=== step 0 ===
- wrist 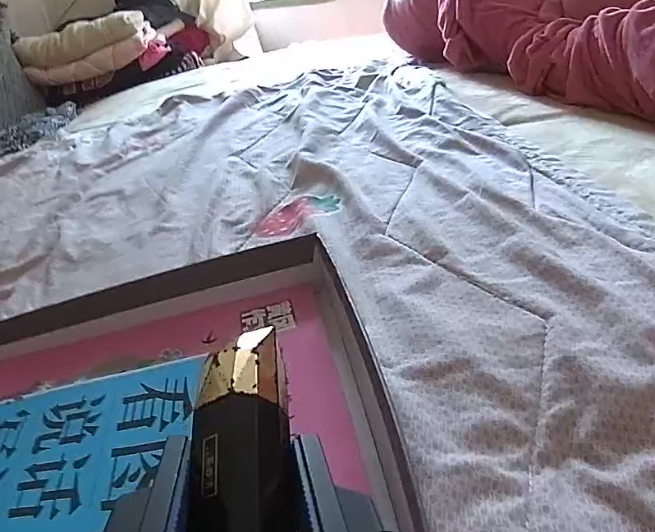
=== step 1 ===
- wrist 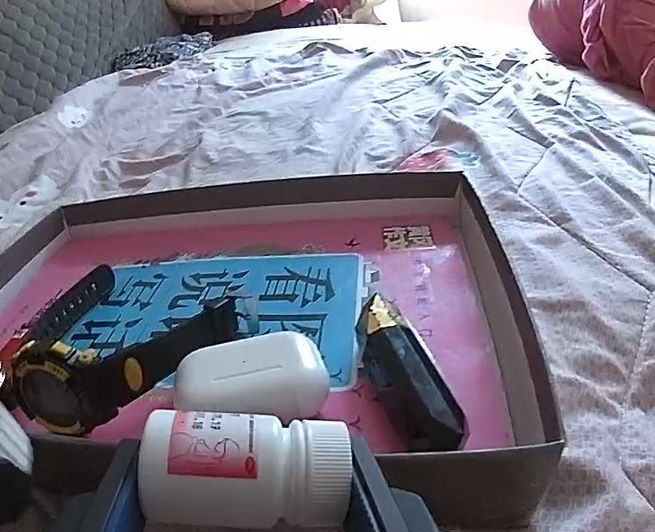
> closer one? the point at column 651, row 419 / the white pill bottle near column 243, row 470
the white pill bottle near column 243, row 470
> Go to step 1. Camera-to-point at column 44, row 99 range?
1054 millimeters
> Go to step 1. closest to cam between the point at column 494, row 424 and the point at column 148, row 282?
the point at column 494, row 424
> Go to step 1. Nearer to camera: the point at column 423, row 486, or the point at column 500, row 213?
the point at column 423, row 486
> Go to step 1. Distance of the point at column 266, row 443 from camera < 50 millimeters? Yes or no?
no
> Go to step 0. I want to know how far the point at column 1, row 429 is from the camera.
232 millimeters
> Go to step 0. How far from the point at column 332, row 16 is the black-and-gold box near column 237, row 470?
2938 millimeters
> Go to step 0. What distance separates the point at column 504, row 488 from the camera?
167 millimeters
